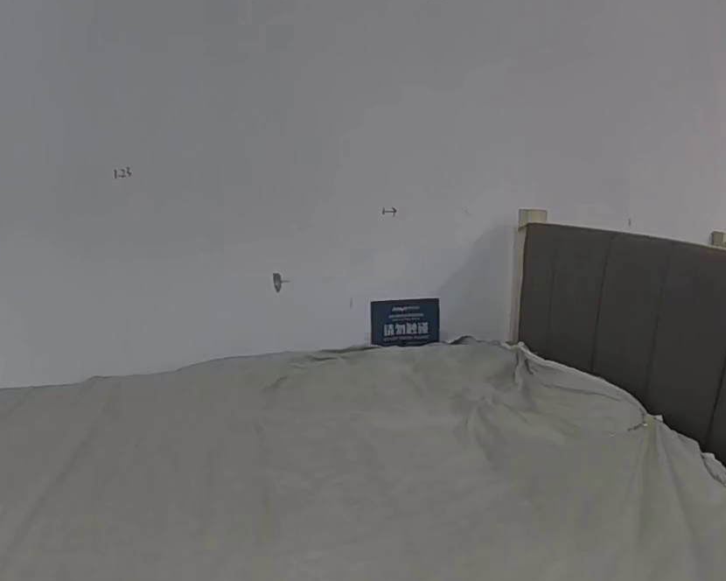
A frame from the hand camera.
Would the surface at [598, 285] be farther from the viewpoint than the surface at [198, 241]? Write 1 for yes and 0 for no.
0
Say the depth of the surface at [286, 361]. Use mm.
1083
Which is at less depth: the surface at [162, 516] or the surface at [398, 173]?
surface at [162, 516]
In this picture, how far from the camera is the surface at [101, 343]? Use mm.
1071
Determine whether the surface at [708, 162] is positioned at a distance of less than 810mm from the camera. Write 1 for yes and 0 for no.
0
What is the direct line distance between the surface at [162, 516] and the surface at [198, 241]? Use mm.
724
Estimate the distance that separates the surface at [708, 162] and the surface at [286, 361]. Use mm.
1499
